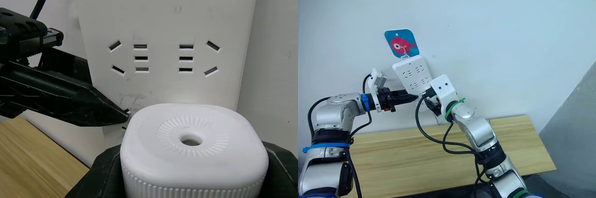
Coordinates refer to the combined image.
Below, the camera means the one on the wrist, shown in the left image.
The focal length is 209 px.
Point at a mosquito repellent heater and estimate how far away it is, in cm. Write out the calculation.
Pixel: (192, 158)
Endpoints: (122, 175), (264, 179)
Size in pixels = sqrt((264 - 122)**2 + (179 - 175)**2) = 142 px
True size ~ 5.0 cm
Distance from the camera = focal length * true size / size in pixels = 209 * 5.0 / 142 = 7.4 cm
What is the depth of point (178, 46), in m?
0.098
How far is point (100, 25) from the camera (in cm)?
9.7
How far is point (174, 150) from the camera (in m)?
0.075
